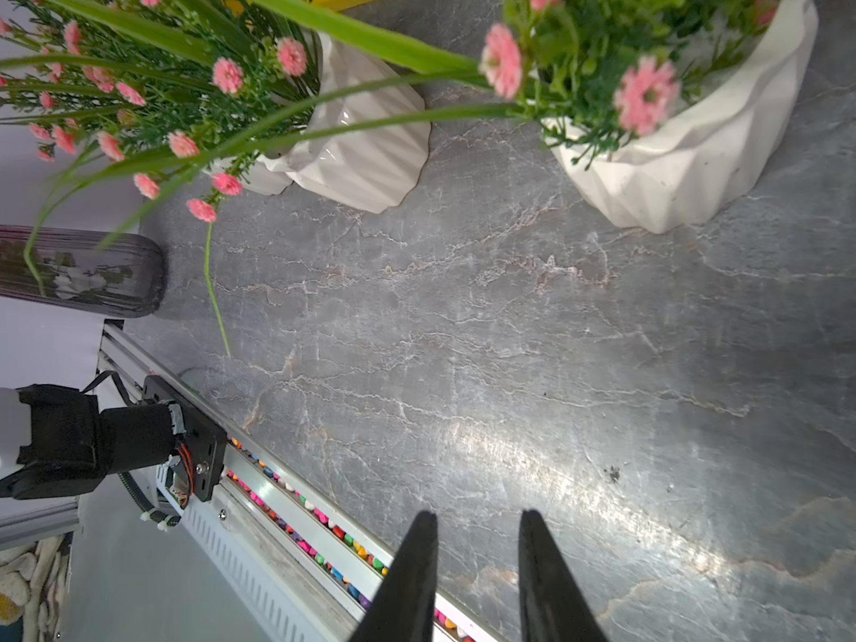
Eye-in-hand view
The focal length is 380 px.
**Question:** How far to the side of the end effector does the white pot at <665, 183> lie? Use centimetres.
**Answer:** 6 to the right

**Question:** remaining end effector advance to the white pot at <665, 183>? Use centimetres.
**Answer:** 8

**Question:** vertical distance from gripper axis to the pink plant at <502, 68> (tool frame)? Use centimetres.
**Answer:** 9 up

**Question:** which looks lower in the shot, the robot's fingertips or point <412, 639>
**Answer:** point <412, 639>

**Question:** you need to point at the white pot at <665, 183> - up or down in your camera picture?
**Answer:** up

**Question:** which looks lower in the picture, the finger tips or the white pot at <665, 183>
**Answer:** the finger tips

